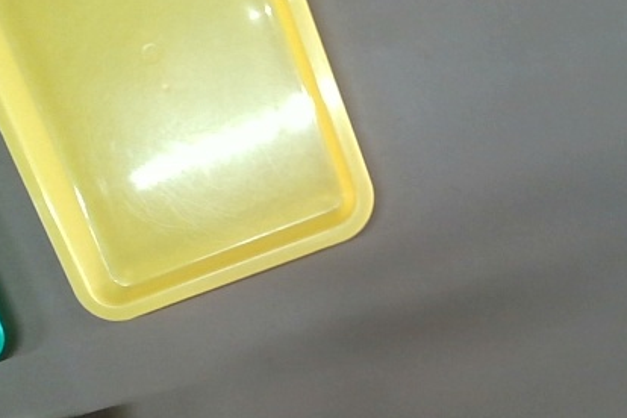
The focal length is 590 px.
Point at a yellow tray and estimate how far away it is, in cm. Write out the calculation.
Position in the image: (147, 56)
Edges: (4, 131), (313, 20)
Apparent size = sqrt((313 - 4)^2 + (131 - 20)^2) = 328 px
True size: about 26.2 cm
Distance from the camera = focal length * true size / apparent size = 590 * 26.2 / 328 = 47.1 cm
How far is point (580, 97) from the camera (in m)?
0.480
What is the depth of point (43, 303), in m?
0.525
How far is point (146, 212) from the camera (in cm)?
50.6
